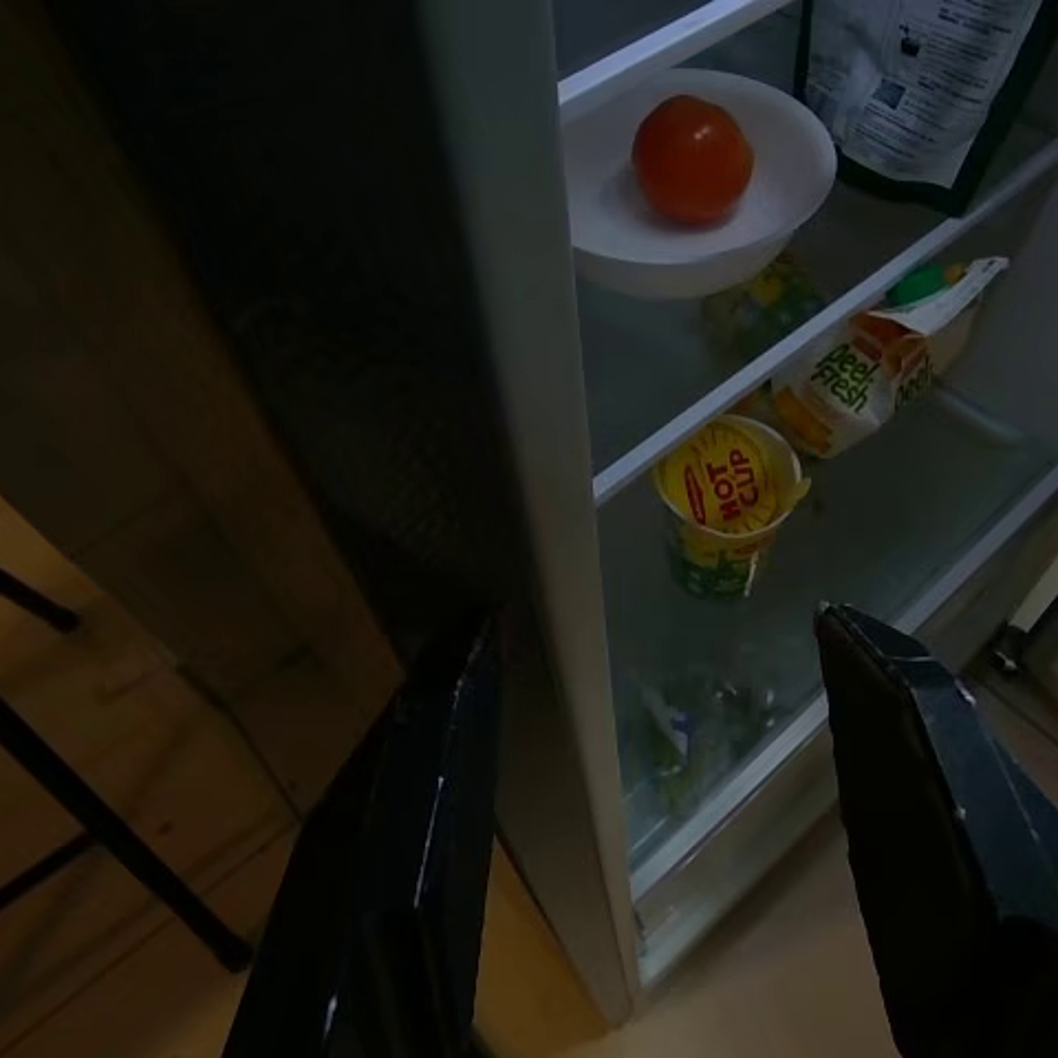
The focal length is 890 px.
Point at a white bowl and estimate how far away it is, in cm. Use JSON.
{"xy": [631, 252], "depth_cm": 42.5}
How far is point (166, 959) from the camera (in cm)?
85.0
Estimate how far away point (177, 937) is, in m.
0.86
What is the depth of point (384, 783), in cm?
7.6
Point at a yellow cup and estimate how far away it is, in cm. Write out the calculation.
Pixel: (728, 483)
Endpoints: (675, 576), (762, 425)
Apparent size = sqrt((762 - 675)^2 + (576 - 425)^2) = 174 px
Real size: about 11.6 cm
Depth = focal length * real size / apparent size = 890 * 11.6 / 174 = 59.3 cm
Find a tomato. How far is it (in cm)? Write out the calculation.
Pixel: (691, 155)
Endpoints: (648, 116), (735, 204)
Apparent size = sqrt((735 - 648)^2 + (204 - 116)^2) = 124 px
Real size: about 6.2 cm
Depth = focal length * real size / apparent size = 890 * 6.2 / 124 = 44.5 cm
